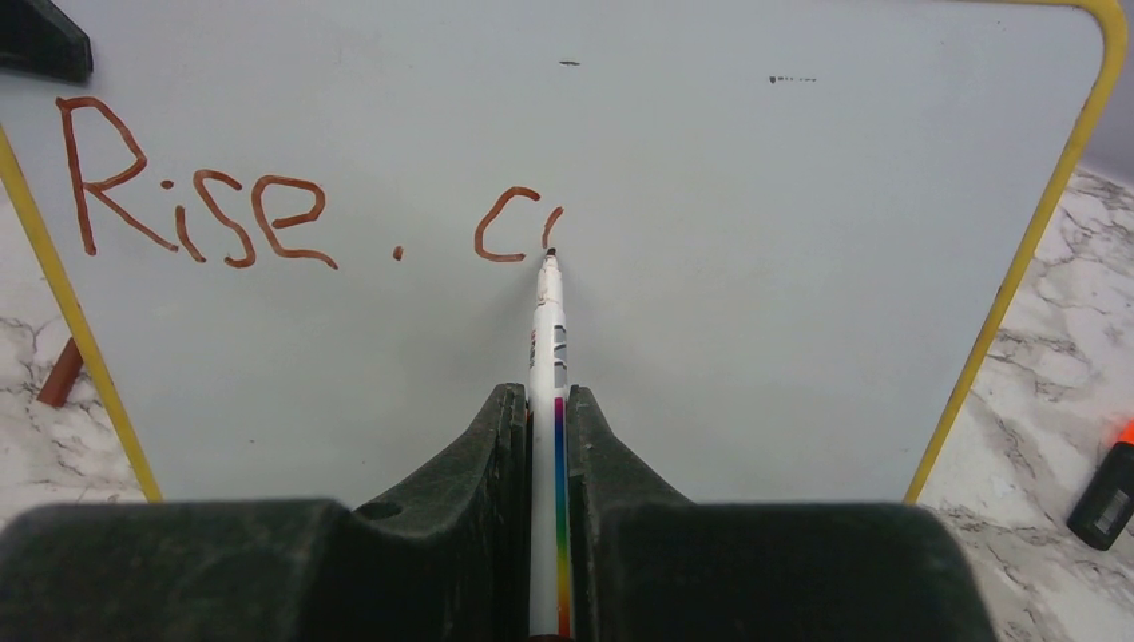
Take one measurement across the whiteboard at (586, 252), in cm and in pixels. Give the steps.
Physical size ~ 34.1 cm
Edge pixels: (39, 252), (1015, 252)
Size in the image = 1015 - 39 = 976 px
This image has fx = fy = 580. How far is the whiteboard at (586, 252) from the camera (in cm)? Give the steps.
Depth = focal length * physical size / size in the image = 580 * 34.1 / 976 = 20.3 cm
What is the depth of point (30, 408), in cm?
33.3
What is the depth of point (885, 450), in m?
0.257
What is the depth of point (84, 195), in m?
0.183
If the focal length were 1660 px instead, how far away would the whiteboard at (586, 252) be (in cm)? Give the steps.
Depth = focal length * physical size / size in the image = 1660 * 34.1 / 976 = 58.0 cm
